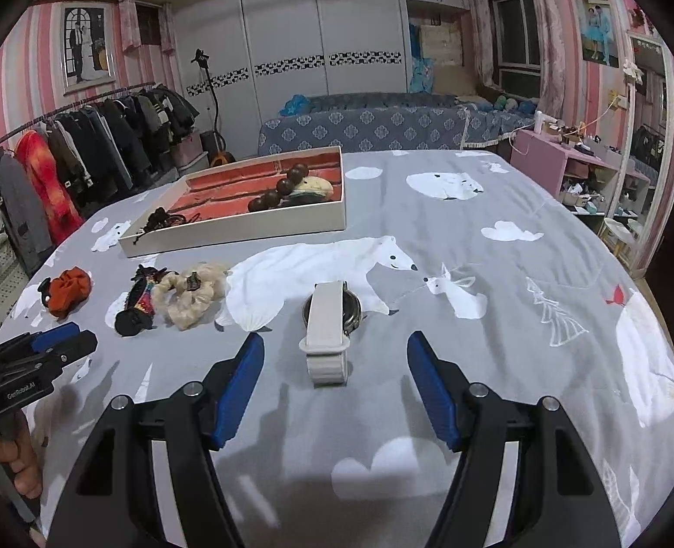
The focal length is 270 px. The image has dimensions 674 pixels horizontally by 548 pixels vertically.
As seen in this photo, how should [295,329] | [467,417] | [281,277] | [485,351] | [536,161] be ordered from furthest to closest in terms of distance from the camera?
[536,161], [281,277], [295,329], [485,351], [467,417]

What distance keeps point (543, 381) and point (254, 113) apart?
146.53 inches

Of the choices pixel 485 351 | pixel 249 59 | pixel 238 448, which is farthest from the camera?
pixel 249 59

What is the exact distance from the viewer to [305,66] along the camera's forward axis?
2.564 m

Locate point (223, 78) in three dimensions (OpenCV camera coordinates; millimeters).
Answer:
(-1445, -2501, 2542)

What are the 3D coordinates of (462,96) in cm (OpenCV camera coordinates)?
(159.0, -221.1, 256.3)

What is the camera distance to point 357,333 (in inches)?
7.20

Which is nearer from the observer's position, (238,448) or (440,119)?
(238,448)

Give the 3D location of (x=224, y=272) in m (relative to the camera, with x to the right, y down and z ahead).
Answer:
(-0.114, -0.002, 0.256)

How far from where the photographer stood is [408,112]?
130.9cm

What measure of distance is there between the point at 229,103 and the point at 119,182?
85.60 inches

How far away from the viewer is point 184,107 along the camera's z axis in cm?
189.1

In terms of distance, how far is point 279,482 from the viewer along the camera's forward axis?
10.8 centimetres

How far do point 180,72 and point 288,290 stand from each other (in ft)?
13.086

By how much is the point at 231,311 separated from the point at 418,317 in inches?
5.92

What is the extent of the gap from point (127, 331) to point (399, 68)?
12.090 feet

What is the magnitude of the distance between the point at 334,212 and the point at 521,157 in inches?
68.33

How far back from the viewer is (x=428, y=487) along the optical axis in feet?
0.320

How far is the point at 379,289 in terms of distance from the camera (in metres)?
0.210

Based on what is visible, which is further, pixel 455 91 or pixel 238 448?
pixel 455 91

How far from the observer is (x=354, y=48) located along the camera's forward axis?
241.0 cm

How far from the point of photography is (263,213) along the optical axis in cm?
27.5

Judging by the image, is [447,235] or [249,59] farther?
[249,59]
